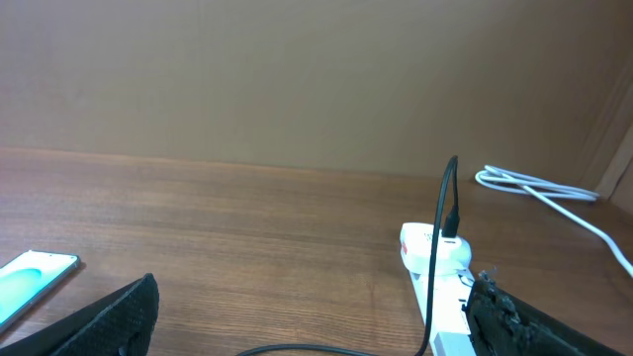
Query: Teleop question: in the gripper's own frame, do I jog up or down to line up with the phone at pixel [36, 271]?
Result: Down
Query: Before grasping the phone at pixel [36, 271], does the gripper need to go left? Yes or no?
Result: Yes
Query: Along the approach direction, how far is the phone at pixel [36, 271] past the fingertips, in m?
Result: 0.192 meters
